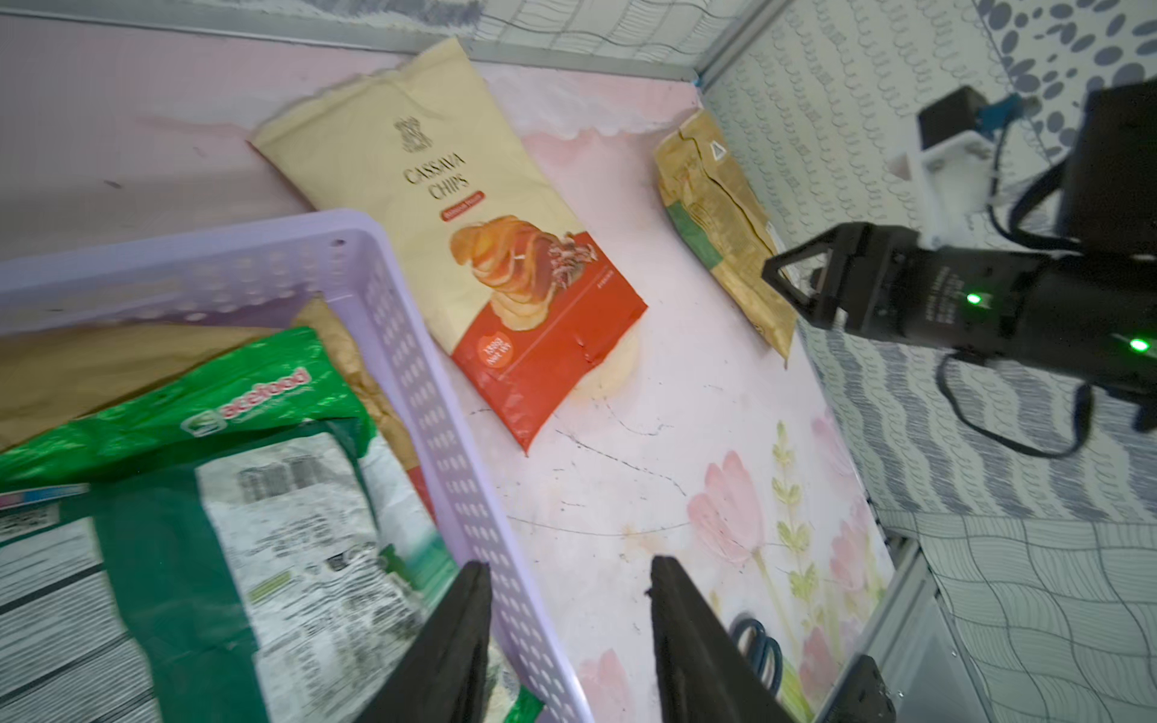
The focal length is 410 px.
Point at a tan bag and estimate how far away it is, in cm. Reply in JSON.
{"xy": [717, 214], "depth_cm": 49.7}
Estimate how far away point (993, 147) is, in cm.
25.7
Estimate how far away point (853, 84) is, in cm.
51.7
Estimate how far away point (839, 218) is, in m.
0.57
